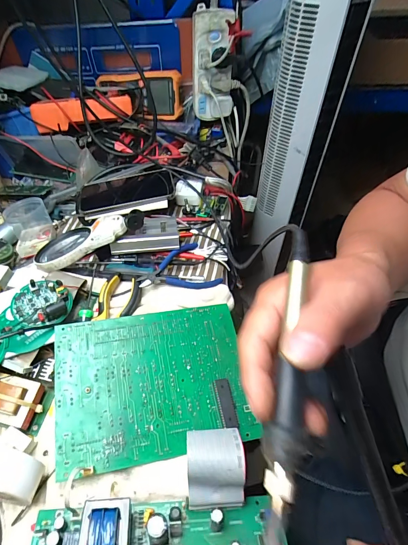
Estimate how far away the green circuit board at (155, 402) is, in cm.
35.9
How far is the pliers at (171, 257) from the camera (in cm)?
45.7
